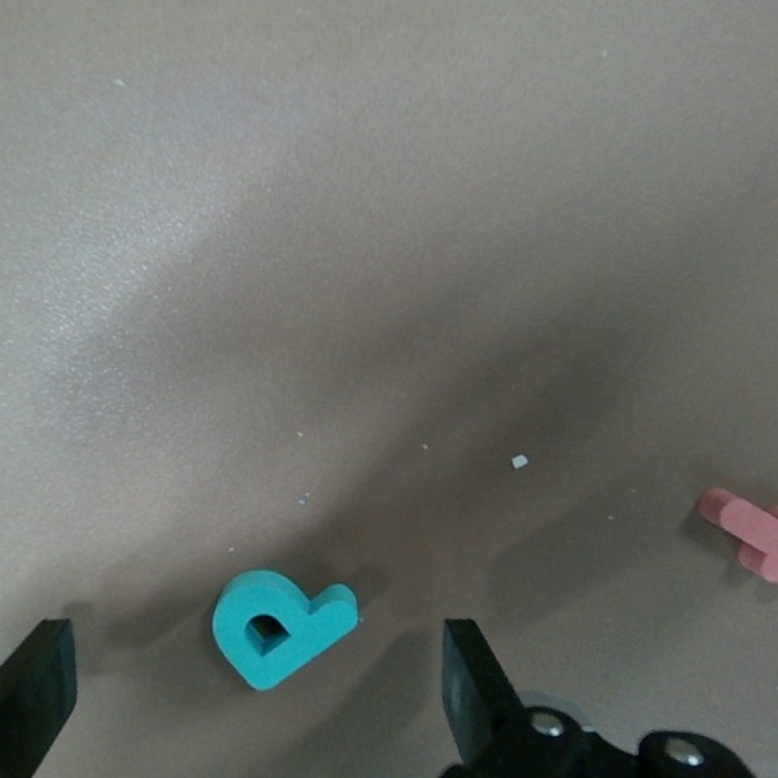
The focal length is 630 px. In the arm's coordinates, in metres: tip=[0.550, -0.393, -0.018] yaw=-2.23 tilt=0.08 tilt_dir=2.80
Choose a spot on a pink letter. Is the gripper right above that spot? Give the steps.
Pink letter: at (762, 535)
Spot straight below the gripper: (260, 633)
Error right in the picture ≈ 0.122 m
Error up in the picture ≈ 0.027 m
Picture right, in the arm's axes = (cos(yaw), sin(yaw)) = (cos(-2.23), sin(-2.23)) = (-0.612, -0.790)
Picture up, in the arm's axes = (-sin(yaw), cos(yaw)) = (0.790, -0.612)
Move = error right × picture right + error up × picture up = 0.122 × (-0.612, -0.790) + 0.027 × (0.790, -0.612) = (-0.053, -0.113) m
Target = tip + move = (0.550, -0.393) + (-0.053, -0.113) = (0.497, -0.506) m
Distance to move = √((-0.053)² + (-0.113)²) = 0.125 m
Lined up (within 0.02 m)? 0.125 ≥ 0.02, so no
